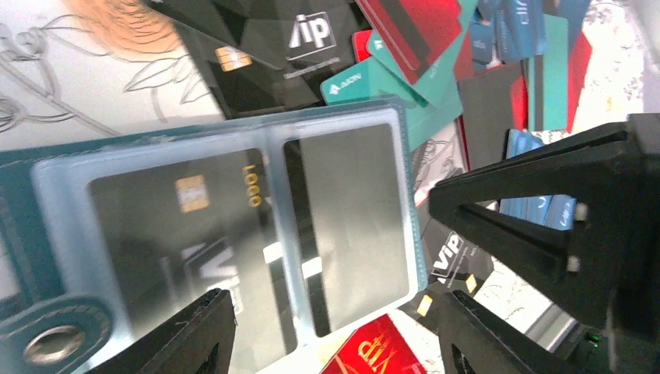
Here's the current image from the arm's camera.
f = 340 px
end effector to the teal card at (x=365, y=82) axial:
3.6 inches
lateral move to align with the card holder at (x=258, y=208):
left: 1.2 inches
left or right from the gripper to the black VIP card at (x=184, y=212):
left
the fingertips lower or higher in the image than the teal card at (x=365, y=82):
lower
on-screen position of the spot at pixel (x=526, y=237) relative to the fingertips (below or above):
above
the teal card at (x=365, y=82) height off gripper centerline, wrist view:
up: 1.9 inches
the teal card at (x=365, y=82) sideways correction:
right: 0.5 inches
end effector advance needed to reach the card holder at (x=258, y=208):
1.5 inches
